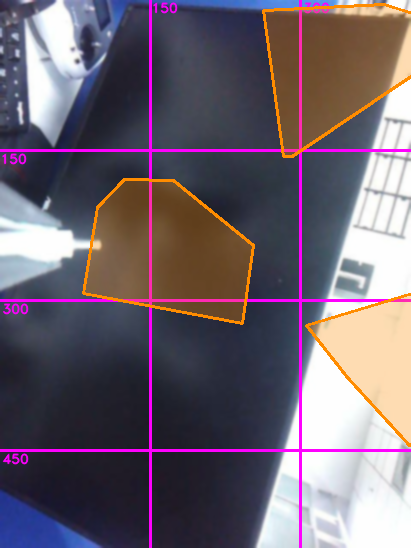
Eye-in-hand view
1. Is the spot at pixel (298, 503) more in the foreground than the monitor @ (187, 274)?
nope
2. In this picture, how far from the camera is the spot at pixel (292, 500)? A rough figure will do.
Roughly 4447 millimetres from the viewpoint.
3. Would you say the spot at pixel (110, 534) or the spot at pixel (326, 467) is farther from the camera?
The spot at pixel (326, 467) is more distant.
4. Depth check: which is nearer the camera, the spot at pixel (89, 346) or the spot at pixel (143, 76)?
The spot at pixel (89, 346), it seems.
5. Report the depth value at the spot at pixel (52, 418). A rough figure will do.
415 millimetres.
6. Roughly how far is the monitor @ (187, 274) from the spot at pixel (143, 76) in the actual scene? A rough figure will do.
~273 millimetres
